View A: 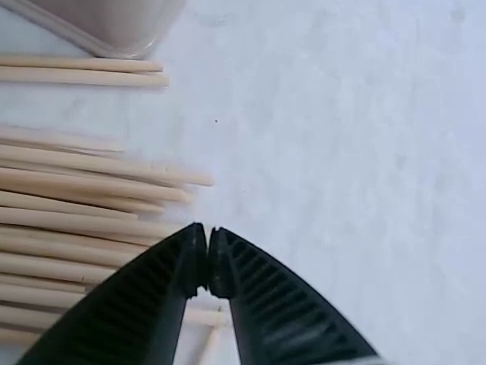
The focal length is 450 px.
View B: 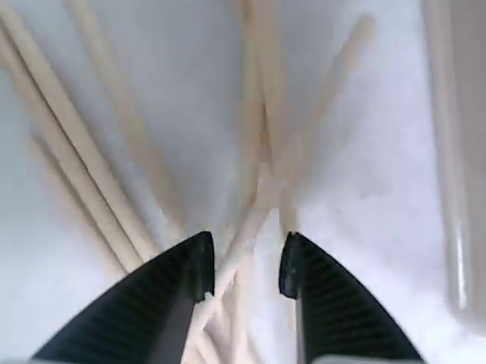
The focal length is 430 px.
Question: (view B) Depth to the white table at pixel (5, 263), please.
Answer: 144 millimetres

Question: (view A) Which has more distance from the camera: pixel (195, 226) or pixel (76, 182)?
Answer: Pixel (76, 182)

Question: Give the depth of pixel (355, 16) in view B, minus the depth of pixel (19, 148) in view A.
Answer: -41 millimetres

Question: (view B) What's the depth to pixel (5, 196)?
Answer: 136 millimetres

